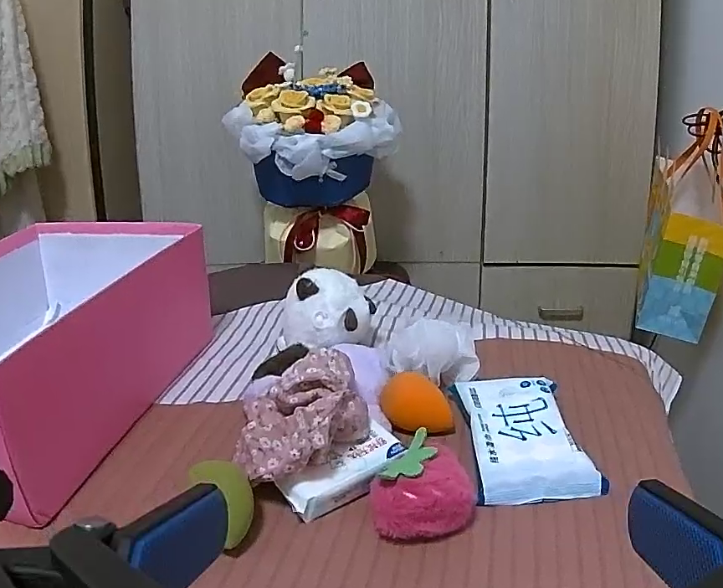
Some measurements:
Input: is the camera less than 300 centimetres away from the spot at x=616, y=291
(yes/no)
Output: Yes.
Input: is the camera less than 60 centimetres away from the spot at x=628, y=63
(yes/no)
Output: No.
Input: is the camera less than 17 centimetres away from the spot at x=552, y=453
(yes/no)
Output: No.
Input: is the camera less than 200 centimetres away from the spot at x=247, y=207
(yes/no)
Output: Yes.
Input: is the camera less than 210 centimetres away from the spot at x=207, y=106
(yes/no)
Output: Yes.
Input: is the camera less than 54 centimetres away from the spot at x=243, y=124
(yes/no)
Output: No.
